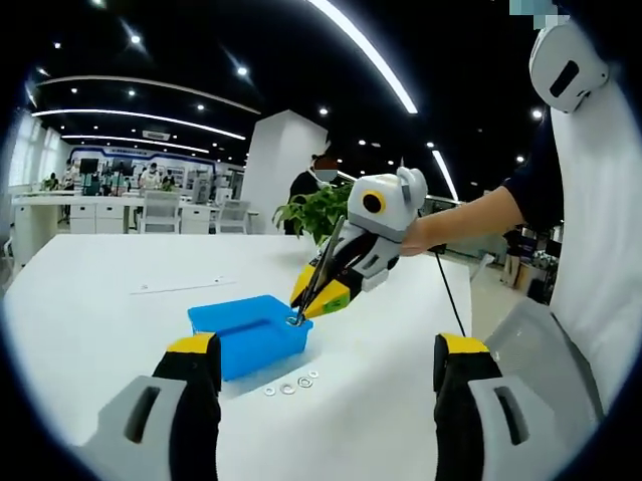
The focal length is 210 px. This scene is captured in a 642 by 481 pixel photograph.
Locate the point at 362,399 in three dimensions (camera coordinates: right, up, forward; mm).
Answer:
(52, -207, 216)

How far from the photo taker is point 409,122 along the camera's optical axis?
311.4 centimetres

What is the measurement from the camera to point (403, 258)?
1.327 m

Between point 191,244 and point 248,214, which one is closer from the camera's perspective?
point 191,244

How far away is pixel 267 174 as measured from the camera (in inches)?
129.20

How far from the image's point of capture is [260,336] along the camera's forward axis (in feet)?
1.049

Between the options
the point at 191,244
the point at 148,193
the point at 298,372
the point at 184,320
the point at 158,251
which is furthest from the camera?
the point at 148,193

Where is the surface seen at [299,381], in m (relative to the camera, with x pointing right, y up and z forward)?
(-0.030, -0.189, 0.240)

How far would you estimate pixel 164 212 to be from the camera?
73.62 inches

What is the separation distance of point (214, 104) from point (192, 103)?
50.4 cm

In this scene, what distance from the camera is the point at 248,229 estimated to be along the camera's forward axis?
303.0cm

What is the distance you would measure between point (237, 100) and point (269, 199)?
6.637ft

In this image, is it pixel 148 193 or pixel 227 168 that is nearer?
pixel 148 193

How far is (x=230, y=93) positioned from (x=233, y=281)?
372.8 cm

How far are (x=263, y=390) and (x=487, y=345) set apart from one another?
42.0cm

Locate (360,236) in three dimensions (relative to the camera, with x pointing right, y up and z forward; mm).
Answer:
(47, 5, 251)

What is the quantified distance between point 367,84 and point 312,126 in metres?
1.397

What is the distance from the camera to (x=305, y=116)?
3.473 m

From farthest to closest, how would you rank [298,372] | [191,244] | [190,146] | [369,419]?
1. [190,146]
2. [191,244]
3. [298,372]
4. [369,419]

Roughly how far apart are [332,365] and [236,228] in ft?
9.289

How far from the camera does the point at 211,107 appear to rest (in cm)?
328.5

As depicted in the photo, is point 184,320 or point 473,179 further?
point 473,179

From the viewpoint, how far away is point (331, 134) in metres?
4.053
